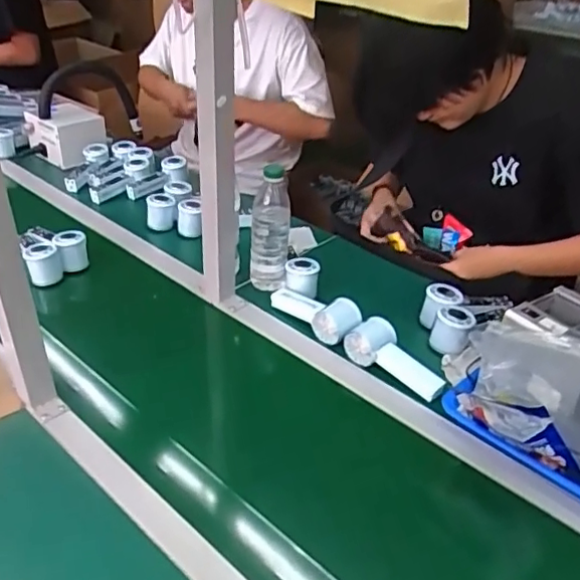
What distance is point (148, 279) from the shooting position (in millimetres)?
1036

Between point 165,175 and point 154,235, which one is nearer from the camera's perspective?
point 154,235

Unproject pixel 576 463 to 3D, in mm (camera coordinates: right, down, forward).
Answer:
(337, 205, 720)

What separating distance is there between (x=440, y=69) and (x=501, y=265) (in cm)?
35.6

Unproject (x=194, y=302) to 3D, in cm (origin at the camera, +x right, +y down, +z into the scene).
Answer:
(-16.5, 2.1, 102.8)

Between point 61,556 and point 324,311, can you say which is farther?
point 324,311

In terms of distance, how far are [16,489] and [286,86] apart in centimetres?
129.1

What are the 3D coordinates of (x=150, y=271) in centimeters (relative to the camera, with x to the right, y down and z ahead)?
(-24.5, -3.2, 104.2)

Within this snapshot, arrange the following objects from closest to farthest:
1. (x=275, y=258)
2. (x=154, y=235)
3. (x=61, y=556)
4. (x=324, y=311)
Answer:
(x=61, y=556)
(x=324, y=311)
(x=275, y=258)
(x=154, y=235)

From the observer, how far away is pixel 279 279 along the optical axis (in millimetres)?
1021

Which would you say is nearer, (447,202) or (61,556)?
(61,556)

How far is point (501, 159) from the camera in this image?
1091 mm

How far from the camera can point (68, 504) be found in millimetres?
776

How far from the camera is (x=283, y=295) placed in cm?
98.4

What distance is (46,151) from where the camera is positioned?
1.402 meters

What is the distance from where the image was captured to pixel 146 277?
1.038 meters

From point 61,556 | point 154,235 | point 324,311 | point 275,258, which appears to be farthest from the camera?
point 154,235

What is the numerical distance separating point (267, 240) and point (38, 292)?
1.329ft

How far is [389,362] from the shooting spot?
0.862 meters

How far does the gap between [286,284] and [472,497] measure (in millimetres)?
422

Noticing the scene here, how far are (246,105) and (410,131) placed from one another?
1.789 ft

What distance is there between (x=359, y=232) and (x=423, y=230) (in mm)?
129

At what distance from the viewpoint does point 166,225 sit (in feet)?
3.821
